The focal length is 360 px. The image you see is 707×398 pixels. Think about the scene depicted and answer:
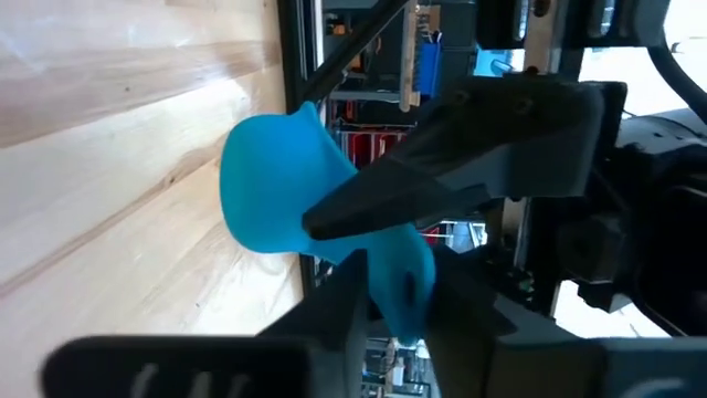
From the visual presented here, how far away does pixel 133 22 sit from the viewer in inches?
6.60

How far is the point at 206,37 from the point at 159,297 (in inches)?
6.43

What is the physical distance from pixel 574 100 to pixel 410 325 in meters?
0.072

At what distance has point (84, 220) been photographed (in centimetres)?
14.8

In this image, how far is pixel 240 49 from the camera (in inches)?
10.87

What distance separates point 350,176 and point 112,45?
0.429 ft

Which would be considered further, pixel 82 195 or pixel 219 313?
pixel 219 313

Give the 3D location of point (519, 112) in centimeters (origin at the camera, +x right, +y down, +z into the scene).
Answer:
(4.7, -2.5, 10.1)

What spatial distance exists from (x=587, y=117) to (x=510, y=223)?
1.95 inches

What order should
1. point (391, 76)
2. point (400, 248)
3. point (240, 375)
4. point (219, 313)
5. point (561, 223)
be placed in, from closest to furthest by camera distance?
point (240, 375), point (400, 248), point (561, 223), point (219, 313), point (391, 76)

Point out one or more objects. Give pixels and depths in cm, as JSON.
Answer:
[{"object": "light-blue cup", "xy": [276, 177], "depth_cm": 11.6}]

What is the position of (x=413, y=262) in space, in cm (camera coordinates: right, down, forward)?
(1.6, 1.6, 9.5)

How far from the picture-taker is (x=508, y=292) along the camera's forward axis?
0.138 meters

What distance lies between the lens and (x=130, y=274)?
0.577 ft

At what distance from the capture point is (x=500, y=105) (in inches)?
4.21

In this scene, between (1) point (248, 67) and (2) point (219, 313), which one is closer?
(2) point (219, 313)

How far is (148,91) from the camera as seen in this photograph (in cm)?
18.1

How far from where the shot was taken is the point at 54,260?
0.447ft
